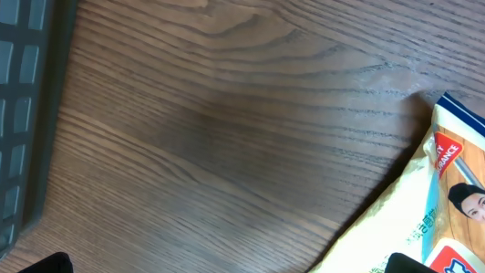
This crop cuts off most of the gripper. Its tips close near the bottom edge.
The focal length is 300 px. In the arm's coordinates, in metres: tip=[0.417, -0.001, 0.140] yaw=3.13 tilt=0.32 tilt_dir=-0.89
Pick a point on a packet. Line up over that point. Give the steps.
Packet: at (438, 218)
Where the gripper would land: (260, 169)
Error right in the picture ≈ 0.118 m
Error up in the picture ≈ -0.020 m
Picture right, in the arm's axes = (cos(yaw), sin(yaw)) = (cos(3.13), sin(3.13)) = (-1.000, 0.012)
Picture up, in the arm's axes = (-sin(yaw), cos(yaw)) = (-0.012, -1.000)
Move = error right × picture right + error up × picture up = 0.118 × (-1.000, 0.012) + (-0.020) × (-0.012, -1.000) = (-0.118, 0.021) m
Goal = tip + move = (0.417, -0.001) + (-0.118, 0.021) = (0.299, 0.020) m
Length of the move = √((-0.118)² + 0.021²) = 0.120 m
Already lined up (within 0.02 m)? 0.120 ≥ 0.02, so no
